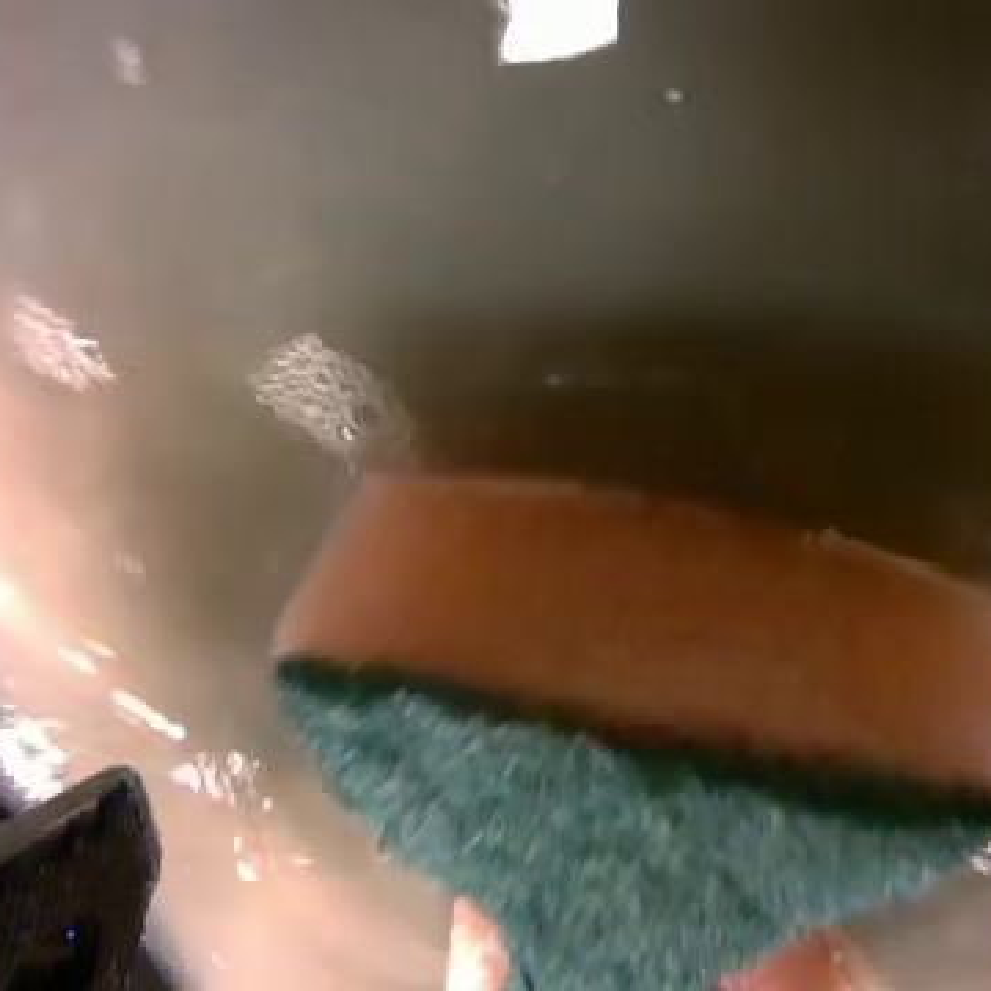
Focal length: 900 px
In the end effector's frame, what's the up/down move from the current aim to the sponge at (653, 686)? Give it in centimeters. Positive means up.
3.0
